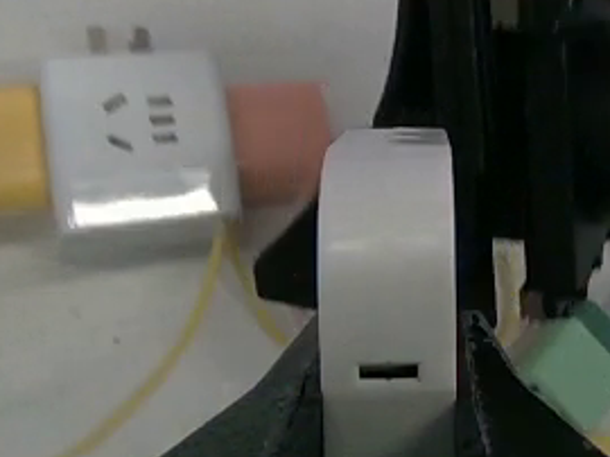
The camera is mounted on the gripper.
Query: Depth reading at the surface at (168, 121)?
Result: Around 30.1 centimetres.
Query: Depth reading at the surface at (389, 449)?
Result: Around 10.7 centimetres.
Query: Depth reading at the surface at (177, 134)?
Result: Around 30.0 centimetres.
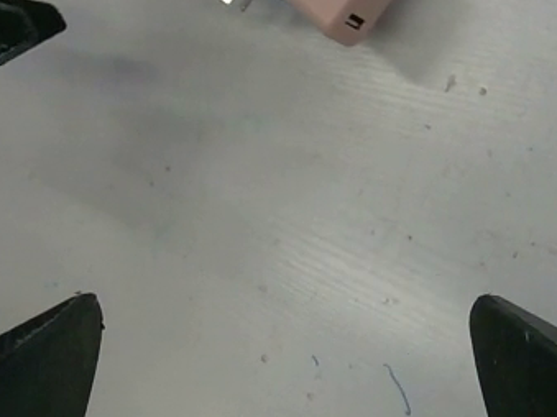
Query: Depth reading at the surface at (327, 168)?
Result: Around 30.9 centimetres.
Query: Depth reading at the surface at (419, 137)?
Result: Around 28.1 centimetres.
Query: Depth reading at the surface at (281, 204)?
Result: Around 32.3 centimetres.
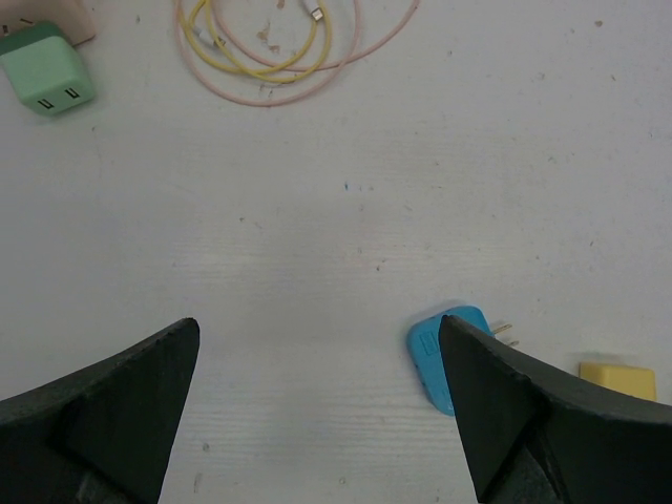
Query: Depth reading at the surface at (100, 133)?
Result: Around 28.8 centimetres.
Query: Depth reading at the surface at (408, 394)?
Result: Around 28.0 centimetres.
Query: Depth reading at the surface at (294, 441)?
Result: Around 27.1 centimetres.
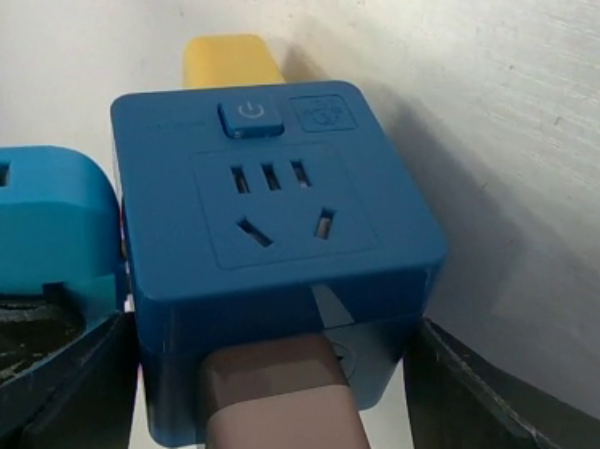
Query: Depth reading at the surface at (391, 59)?
Result: Around 16.3 centimetres.
Query: Depth reading at the surface at (132, 168)?
Result: Around 12.4 centimetres.
Query: Depth reading at the surface at (356, 31)?
Result: Around 17.1 centimetres.
